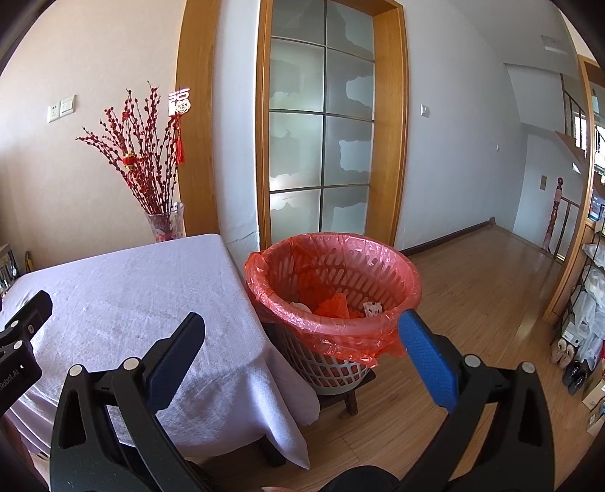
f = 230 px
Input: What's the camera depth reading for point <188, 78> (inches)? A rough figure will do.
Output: 27 in
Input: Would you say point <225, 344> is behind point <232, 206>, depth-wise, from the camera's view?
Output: no
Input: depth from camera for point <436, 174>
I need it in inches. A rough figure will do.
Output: 65 in
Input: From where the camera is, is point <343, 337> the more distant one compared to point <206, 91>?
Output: no
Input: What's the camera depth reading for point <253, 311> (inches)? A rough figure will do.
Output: 12 in
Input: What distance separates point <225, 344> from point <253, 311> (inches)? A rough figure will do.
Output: 3 in
